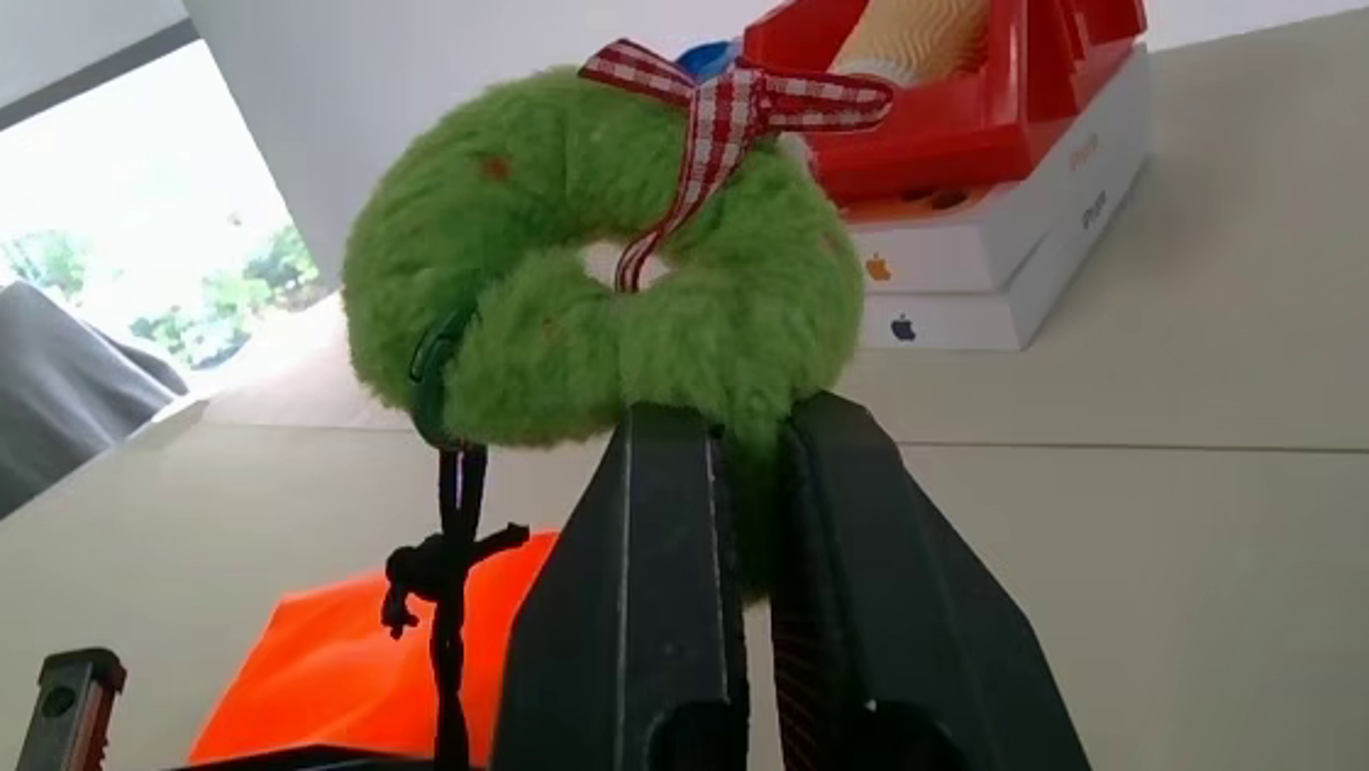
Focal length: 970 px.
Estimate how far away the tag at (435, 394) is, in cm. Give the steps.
True size: about 1.4 cm
Edges: (430, 442), (444, 316)
Size in pixels = sqrt((444 - 430)^2 + (442 - 316)^2) = 127 px
Depth = focal length * true size / size in pixels = 970 * 1.4 / 127 = 10.7 cm
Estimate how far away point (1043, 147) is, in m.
0.369
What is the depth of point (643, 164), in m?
0.108
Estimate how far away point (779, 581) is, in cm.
8.3
